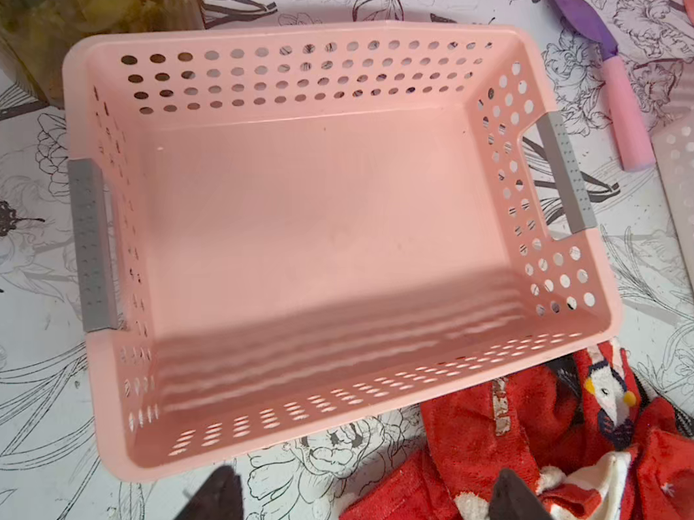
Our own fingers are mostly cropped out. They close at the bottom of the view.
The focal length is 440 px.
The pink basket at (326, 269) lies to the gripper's left.
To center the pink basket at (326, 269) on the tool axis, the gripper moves 3 cm left and 7 cm down.
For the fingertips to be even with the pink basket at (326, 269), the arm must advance 21 cm.
